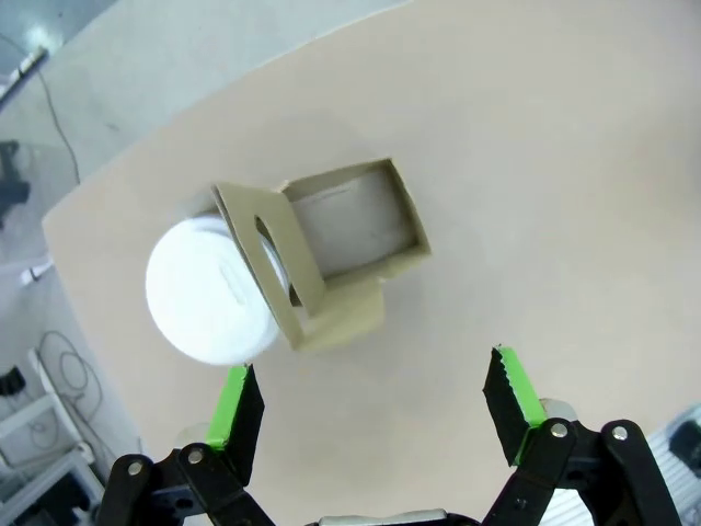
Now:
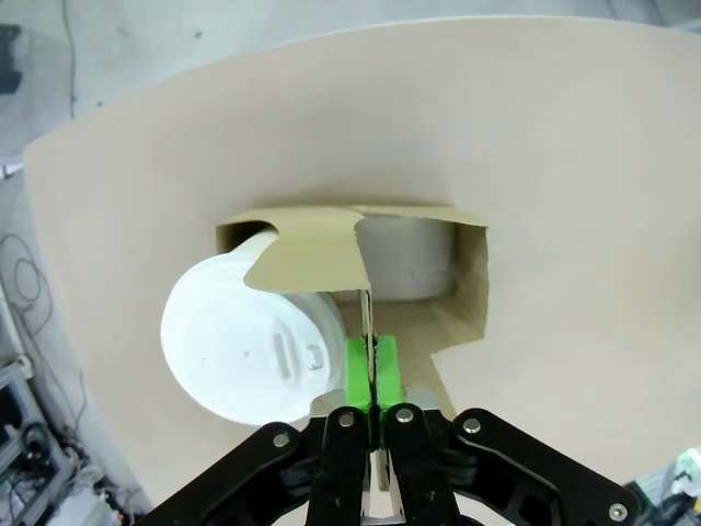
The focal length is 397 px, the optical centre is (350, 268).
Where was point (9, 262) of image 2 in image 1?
[53, 357]
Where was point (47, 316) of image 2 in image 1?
[98, 401]
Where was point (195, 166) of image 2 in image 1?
[178, 198]
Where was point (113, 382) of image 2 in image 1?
[146, 405]
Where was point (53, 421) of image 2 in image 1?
hidden
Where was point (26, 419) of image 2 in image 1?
[93, 500]
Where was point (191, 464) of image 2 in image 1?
hidden
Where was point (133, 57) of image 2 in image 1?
[127, 145]
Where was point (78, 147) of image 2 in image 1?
[84, 208]
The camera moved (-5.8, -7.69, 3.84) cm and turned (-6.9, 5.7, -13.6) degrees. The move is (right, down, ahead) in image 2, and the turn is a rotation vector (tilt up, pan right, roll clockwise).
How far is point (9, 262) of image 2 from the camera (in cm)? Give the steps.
Match in image 1: (53, 357)
Lens distortion: too large to triangulate
Estimated depth ≈ 129.9 cm
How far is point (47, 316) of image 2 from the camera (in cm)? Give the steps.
Match in image 1: (98, 401)
Lens distortion: too large to triangulate
Estimated depth ≈ 135.2 cm
